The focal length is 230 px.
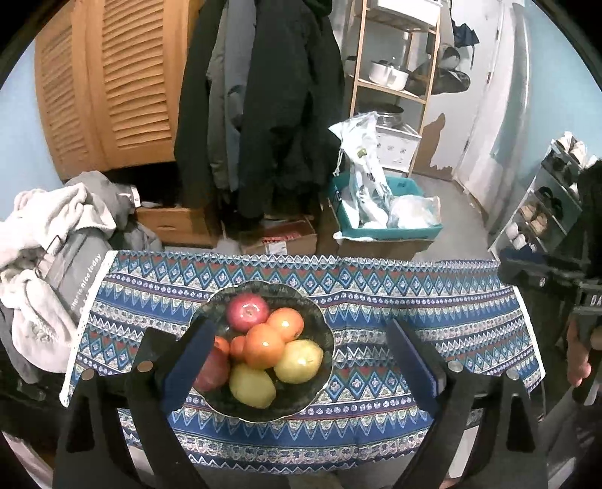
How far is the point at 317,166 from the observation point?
0.638 meters

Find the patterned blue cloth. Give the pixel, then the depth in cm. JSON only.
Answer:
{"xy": [414, 308], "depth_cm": 44.5}

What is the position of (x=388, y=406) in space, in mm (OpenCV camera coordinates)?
(143, 247, 292)

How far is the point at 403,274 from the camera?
1.573 ft

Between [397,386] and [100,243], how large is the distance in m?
0.723

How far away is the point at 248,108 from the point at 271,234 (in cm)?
50.7

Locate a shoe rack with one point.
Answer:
[545,203]

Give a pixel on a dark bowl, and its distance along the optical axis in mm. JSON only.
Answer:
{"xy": [320, 320], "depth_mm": 368}

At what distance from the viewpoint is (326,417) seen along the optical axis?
0.296m

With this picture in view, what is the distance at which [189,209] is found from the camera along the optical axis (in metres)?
0.784

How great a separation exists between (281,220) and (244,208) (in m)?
0.307

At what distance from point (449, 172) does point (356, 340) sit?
1984mm

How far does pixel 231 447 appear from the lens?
0.240 m

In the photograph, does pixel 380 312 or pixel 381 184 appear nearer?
pixel 380 312

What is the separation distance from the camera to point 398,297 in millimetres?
456

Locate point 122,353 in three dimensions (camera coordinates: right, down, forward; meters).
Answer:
(-0.337, 0.188, 0.311)

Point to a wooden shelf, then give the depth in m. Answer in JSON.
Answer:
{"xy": [396, 92], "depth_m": 0.620}

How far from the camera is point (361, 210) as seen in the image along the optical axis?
0.686 m

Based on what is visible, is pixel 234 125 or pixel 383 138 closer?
pixel 234 125

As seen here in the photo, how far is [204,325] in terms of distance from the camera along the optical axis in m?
0.099

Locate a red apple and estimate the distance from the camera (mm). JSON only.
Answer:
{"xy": [247, 312], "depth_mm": 356}
